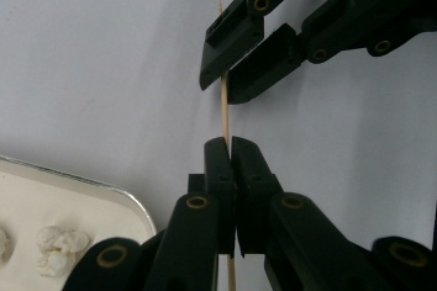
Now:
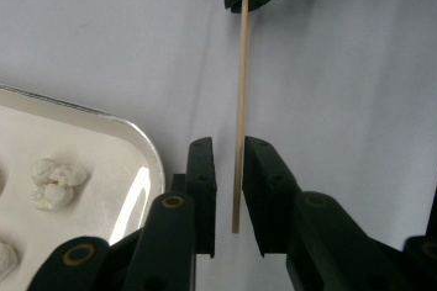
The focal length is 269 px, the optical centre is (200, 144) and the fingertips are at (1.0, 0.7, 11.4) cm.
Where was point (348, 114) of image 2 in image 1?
[333, 173]
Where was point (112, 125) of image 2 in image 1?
[112, 194]
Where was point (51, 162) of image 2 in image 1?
[55, 230]
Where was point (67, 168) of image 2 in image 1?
[70, 235]
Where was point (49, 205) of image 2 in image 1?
[52, 272]
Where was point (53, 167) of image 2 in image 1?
[57, 234]
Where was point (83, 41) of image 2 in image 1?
[89, 115]
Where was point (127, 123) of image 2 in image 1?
[125, 194]
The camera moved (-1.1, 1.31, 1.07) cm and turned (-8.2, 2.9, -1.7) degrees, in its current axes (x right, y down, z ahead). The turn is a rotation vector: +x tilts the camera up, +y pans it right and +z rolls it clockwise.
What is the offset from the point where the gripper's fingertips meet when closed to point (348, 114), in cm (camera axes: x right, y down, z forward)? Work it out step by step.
Same point in image 1: (333, 173)
Lens distortion: small
Corrected for the turn = (333, 173) rotated by (8.2, -2.9, 1.7) degrees = (315, 138)
Disparity in x = 315 - 348 = -33 px
Pixels from centre = 315 - 200 = 115 px
Depth = (focal length · move right - pixels from centre · move ahead) / disparity = (269 · (-1.1) - 115 · 1.07) / (-33) = (-295.9 - 123.05) / (-33) = -418.95 / (-33) = 12.7 cm
Right of the camera = (x - centre x) · depth / focal length = (348 - 200) · 12.7 / 269 = 7.0 cm
Down from the camera = (y - centre y) · depth / focal length = (114 - 144) · 12.7 / 269 = -1.4 cm
From the fingertips = (right, down, depth) - fingertips = (7.0, -1.4, 12.7) - (1.0, 0.7, 11.4) = (6.0, -2.1, 1.3) cm
Between the fingers? no
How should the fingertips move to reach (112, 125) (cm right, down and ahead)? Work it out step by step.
Same point in image 1: (112, 194)
Lens distortion: small
Corrected for the turn = (112, 194) rotated by (8.2, -2.9, 1.7) degrees = (97, 153)
Disparity in y = 153 - 125 = 28 px
Pixels from centre = 153 - 144 = 9 px
Depth = (focal length · move down - pixels from centre · move ahead) / disparity = (269 · 1.31 - 9 · 1.07) / 28 = (352.39 - 9.63) / 28 = 342.76 / 28 = 12.2 cm
Right of the camera = (x - centre x) · depth / focal length = (112 - 200) · 12.2 / 269 = -4.0 cm
Down from the camera = (y - centre y) · depth / focal length = (125 - 144) · 12.2 / 269 = -0.9 cm
From the fingertips = (right, down, depth) - fingertips = (-4.0, -0.9, 12.2) - (1.0, 0.7, 11.4) = (-5.0, -1.6, 0.8) cm
Between the fingers? maybe
